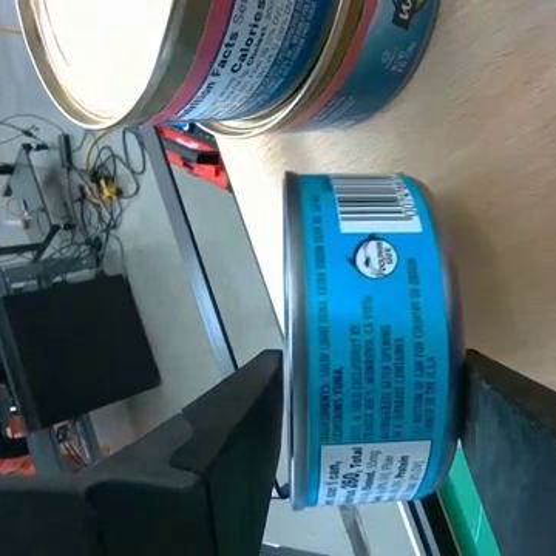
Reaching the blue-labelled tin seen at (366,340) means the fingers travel 0.2cm left, 1.4cm up and 1.3cm back.
